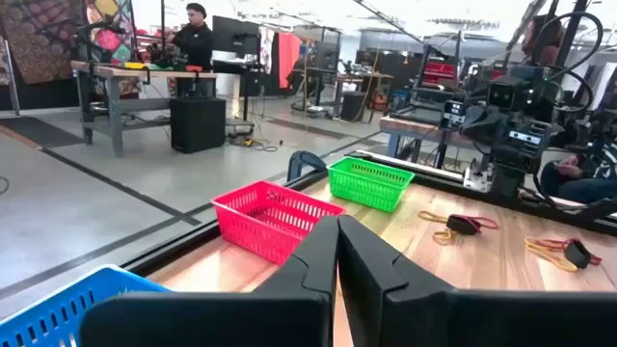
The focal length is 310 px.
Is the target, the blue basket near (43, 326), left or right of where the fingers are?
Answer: left
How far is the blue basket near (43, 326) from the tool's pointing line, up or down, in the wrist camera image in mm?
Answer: 124 mm down
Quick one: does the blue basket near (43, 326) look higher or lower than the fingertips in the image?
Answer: lower
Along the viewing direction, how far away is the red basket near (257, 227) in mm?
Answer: approx. 377 mm
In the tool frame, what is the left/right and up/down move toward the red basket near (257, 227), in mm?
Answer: 75 mm left; 132 mm down
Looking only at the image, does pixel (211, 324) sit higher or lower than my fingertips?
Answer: lower
